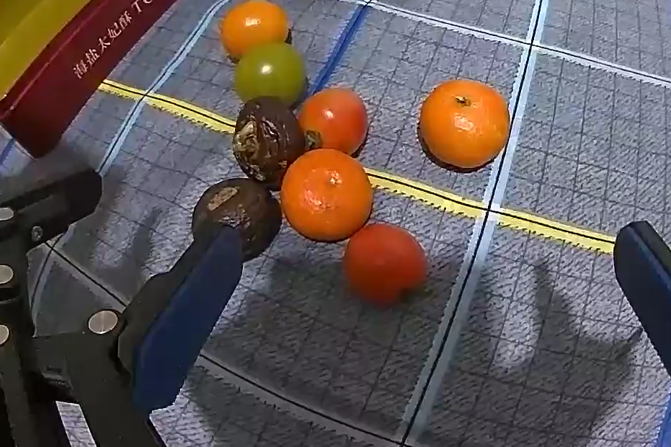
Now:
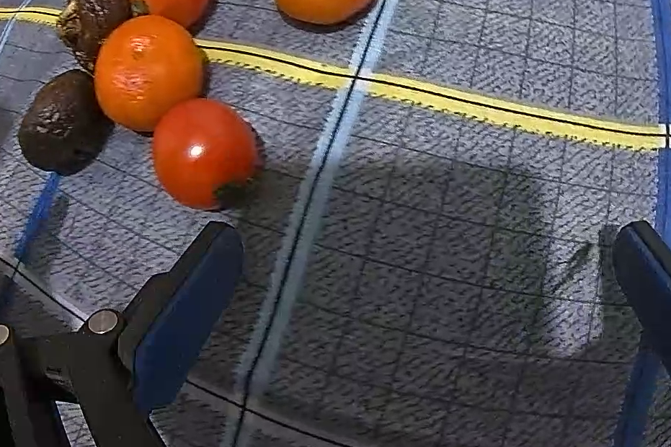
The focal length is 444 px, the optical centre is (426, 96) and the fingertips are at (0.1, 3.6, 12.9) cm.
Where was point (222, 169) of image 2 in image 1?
[404, 279]
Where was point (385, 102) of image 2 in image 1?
[511, 230]
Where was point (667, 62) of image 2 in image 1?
out of view
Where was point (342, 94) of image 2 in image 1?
[479, 222]
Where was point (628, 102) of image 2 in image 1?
out of view
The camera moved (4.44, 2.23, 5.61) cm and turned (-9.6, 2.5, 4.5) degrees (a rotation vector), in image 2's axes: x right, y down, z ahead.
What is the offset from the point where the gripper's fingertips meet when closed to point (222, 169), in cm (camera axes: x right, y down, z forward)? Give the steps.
In image 1: (404, 279)
Lens distortion: too large to triangulate
Depth by eye ≈ 10.6 cm
Right of the camera ≈ -5.3 cm
Down from the camera ≈ 1.9 cm
Offset = (right, down, depth) − fingertips = (-5.3, 1.9, 10.6) − (0.1, 3.6, 12.9) = (-5.4, -1.7, -2.3) cm
Would closing now pinch that exact spot? no
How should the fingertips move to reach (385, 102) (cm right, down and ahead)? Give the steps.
In image 1: (511, 230)
Lens distortion: small
Corrected for the turn = (511, 230) rotated by (9.6, -2.5, -4.5) degrees = (495, 145)
Parallax in x = 495 − 385 = 110 px
Pixels from centre = 495 − 426 = 69 px
Depth = (focal length × move right − pixels from centre × move ahead) / parallax = (444 × 4.44 − 69 × 5.61) / 110 = (1971.36 − 387.09) / 110 = 1584.27 / 110 = 14.4 cm
Right of the camera = (x − centre x) × depth / focal length = (385 − 426) × 14.4 / 444 = -1.3 cm
Down from the camera = (y − centre y) × depth / focal length = (102 − 96) × 14.4 / 444 = 0.2 cm
Offset = (right, down, depth) − fingertips = (-1.3, 0.2, 14.4) − (0.1, 3.6, 12.9) = (-1.4, -3.4, 1.5) cm
Would closing now pinch that exact spot? no
